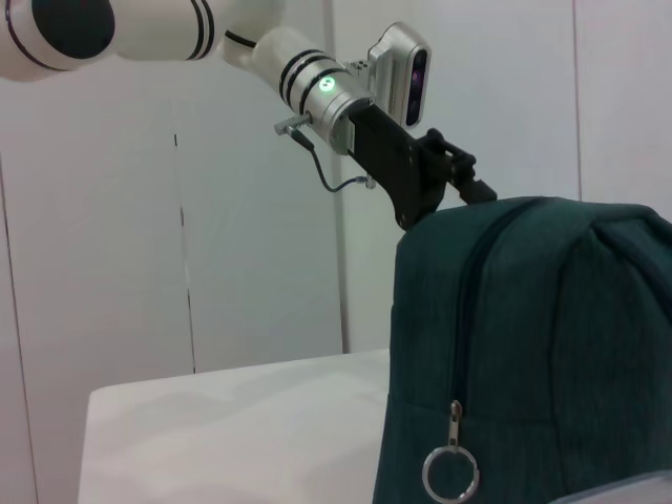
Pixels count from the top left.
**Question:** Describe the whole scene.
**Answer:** A white robot arm with a black gripper and a mounted camera reaches down from the upper left toward the top of a dark teal fabric bag. The bag has a zipper with a metal ring on its pull and stands in front of a white surface. Pale panels fill the background.

**Question:** Compute the depth of the pale wall seen at (253, 263) in camera coordinates. I need it in meters. Format: JSON
**Answer:** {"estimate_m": 1.43}

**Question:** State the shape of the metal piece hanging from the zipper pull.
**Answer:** It is a round ring.

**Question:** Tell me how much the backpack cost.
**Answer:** Can't tell from the photo.

